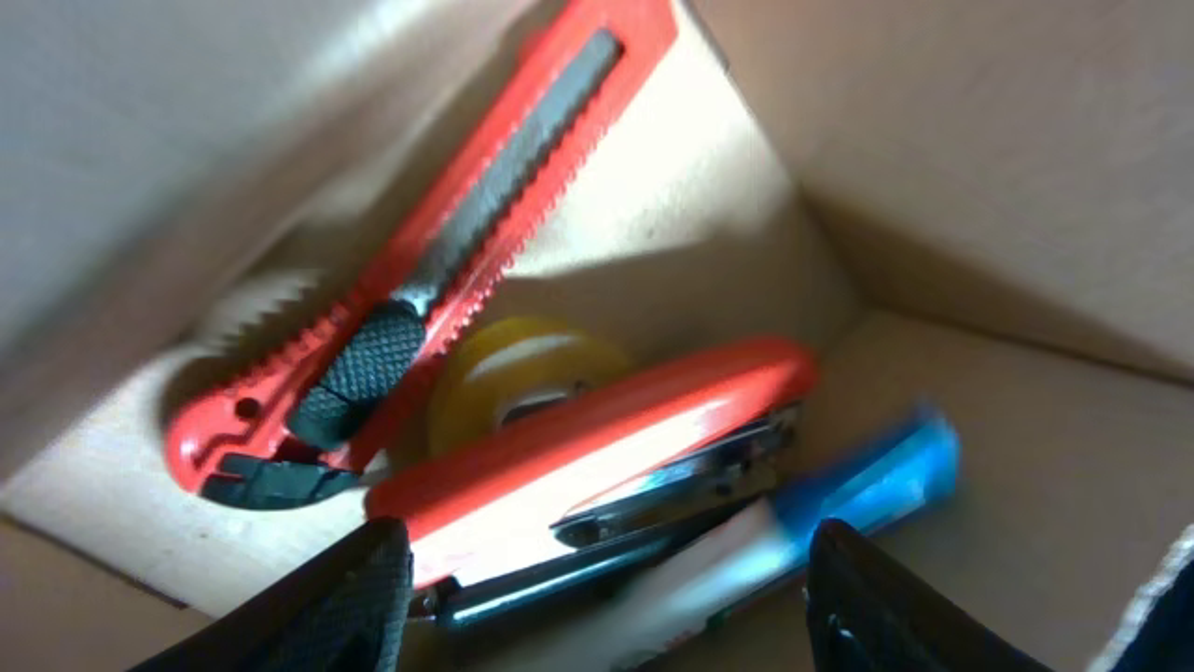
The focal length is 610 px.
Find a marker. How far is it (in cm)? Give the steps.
Position in the image: (888, 482)
Opposite edges: (705, 536), (740, 598)
Apparent size = sqrt((740 - 705)^2 + (598 - 536)^2) = 71 px
Real size ≈ 1.5 cm
Depth = focal length * real size / apparent size = 610 * 1.5 / 71 = 12.9 cm
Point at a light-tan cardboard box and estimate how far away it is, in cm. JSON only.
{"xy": [902, 198], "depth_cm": 14.0}
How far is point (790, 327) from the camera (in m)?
0.18
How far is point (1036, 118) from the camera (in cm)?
10.0
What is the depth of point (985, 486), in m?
0.13
